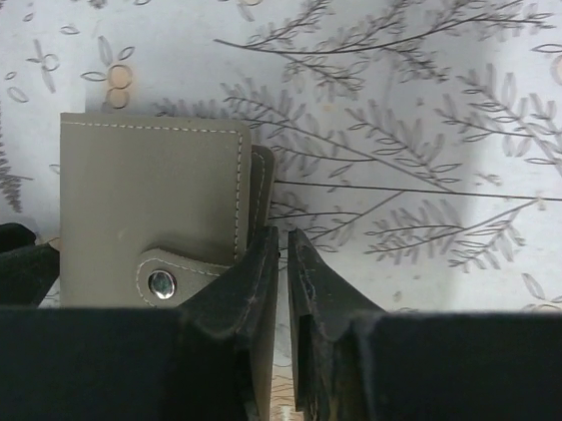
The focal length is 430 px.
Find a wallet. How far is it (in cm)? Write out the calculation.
Location: (167, 177)
Edges: (61, 210), (268, 210)
Apparent size = 268 - 61 = 207 px
Actual size ~ 7.1 cm
Distance = focal length * actual size / apparent size = 430 * 7.1 / 207 = 14.7 cm
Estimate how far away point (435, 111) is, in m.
0.135
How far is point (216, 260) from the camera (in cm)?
13.6
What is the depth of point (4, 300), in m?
0.145
